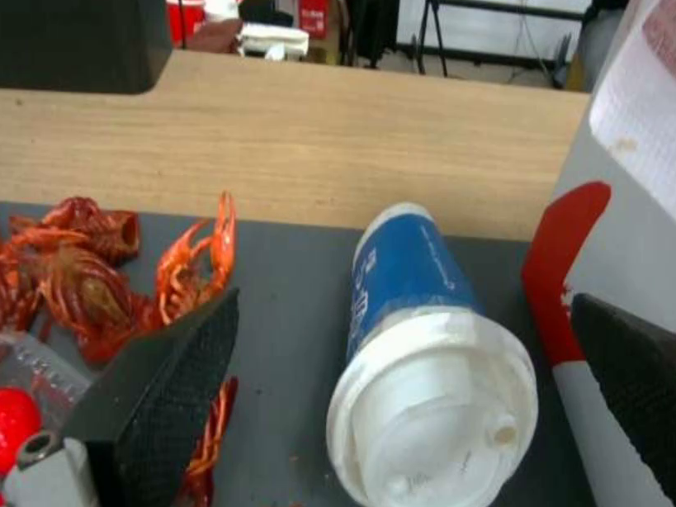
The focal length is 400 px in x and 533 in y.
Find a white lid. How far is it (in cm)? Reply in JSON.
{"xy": [432, 414], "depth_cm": 15.2}
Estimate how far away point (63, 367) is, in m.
0.200
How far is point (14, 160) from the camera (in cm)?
33.7
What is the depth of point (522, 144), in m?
0.429
